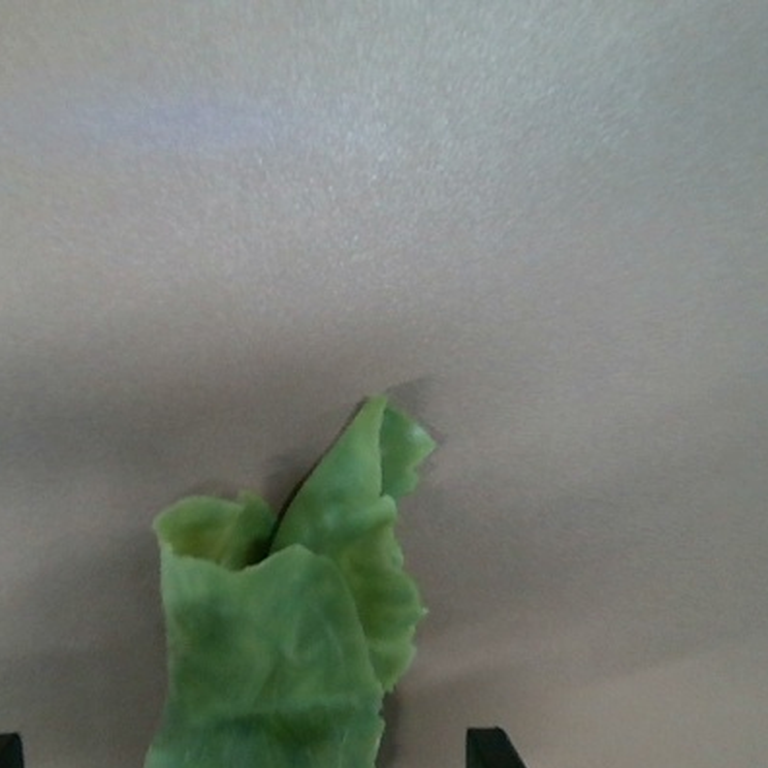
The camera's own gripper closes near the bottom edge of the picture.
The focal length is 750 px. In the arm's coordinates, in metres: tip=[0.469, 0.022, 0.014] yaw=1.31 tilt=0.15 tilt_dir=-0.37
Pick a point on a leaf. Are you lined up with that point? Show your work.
Leaf: at (276, 701)
Where the gripper would land: (249, 729)
Offset right in the image ~ 0.006 m
Offset up in the image ~ 0.008 m
Image right, in the arm's axes = (cos(yaw), sin(yaw)) = (cos(1.31), sin(1.31)) = (0.258, 0.966)
Image up, in the arm's axes = (-sin(yaw), cos(yaw)) = (-0.966, 0.258)
Move = offset right * image right + offset up * image up = 0.006 * (0.258, 0.966) + 0.008 * (-0.966, 0.258) = (-0.006, 0.008) m
Target = tip + move = (0.469, 0.022) + (-0.006, 0.008) = (0.463, 0.030) m
Length of the move = sqrt((-0.006)**2 + 0.008**2) = 0.010 m
Lined up (within 0.02 m)? 0.010 < 0.02, so yes
